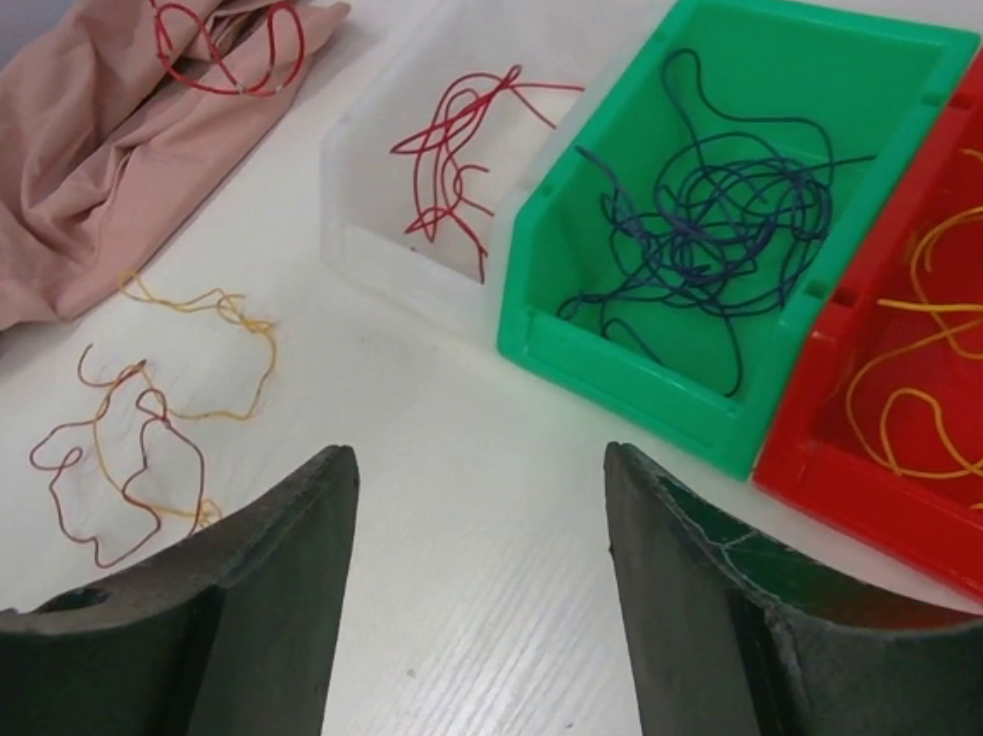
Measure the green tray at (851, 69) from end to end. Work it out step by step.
True size ≈ 18.2 cm
Opposite edges: (601, 404), (813, 7)
Size in the image = sqrt((813 - 601)^2 + (404 - 7)^2) = 450 px
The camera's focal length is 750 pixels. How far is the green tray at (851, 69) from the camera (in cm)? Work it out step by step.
Depth = focal length * true size / size in the image = 750 * 18.2 / 450 = 30.3 cm
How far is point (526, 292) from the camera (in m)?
0.31
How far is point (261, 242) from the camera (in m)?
0.46
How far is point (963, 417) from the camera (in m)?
0.28
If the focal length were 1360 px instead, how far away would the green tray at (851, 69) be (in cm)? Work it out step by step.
Depth = focal length * true size / size in the image = 1360 * 18.2 / 450 = 55.0 cm
